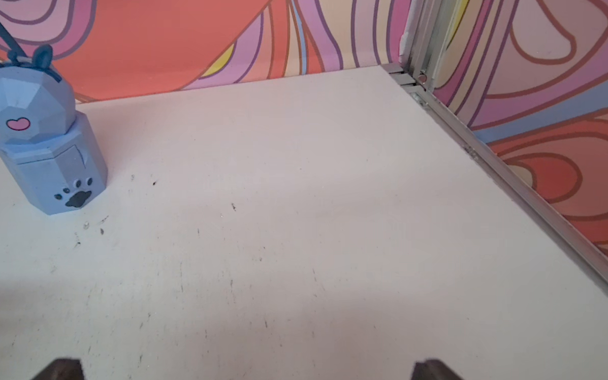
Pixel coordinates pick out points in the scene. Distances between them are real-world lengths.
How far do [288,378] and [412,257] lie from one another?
0.113 m

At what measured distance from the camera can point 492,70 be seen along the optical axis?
1.289ft

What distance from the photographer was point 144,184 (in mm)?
271

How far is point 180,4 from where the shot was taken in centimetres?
36.7

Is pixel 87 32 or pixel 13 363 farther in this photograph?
pixel 87 32

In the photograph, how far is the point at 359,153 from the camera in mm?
322

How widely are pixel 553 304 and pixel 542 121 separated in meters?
0.183

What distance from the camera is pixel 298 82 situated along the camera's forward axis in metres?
0.413

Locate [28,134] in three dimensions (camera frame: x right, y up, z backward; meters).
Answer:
(-0.189, 0.035, -0.208)

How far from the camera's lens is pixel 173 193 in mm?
266

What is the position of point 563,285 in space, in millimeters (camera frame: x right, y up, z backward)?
(158, -55, -239)

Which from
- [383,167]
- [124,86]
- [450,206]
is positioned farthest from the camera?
[124,86]

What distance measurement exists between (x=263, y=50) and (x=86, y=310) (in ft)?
1.119

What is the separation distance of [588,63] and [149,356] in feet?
1.240

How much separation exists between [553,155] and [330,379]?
0.944 feet

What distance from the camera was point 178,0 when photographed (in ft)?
1.194

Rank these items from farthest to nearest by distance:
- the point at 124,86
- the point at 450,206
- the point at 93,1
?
1. the point at 124,86
2. the point at 93,1
3. the point at 450,206

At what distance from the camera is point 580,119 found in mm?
317

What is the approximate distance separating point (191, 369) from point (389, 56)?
44.3 centimetres

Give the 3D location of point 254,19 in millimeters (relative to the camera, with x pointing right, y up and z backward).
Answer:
(-62, 191, -402)

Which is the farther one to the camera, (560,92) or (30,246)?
(560,92)

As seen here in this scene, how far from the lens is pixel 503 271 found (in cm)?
24.3

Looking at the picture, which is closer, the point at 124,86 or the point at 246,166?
the point at 246,166
